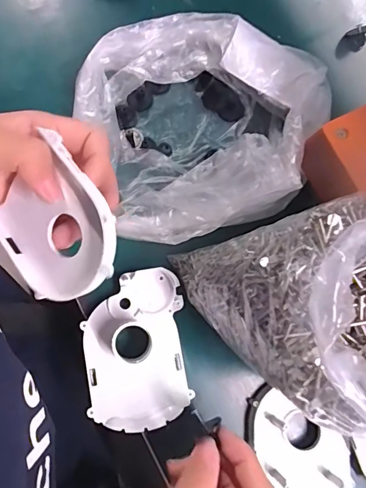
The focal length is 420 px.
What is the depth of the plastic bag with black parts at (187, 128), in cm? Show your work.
Opposite edges: (74, 115), (330, 115)
True size ≈ 17.9 cm
Size in the image = 330 − 74 = 256 px
Depth = focal length × true size ÷ size in the image = 420 × 17.9 ÷ 256 = 29.4 cm
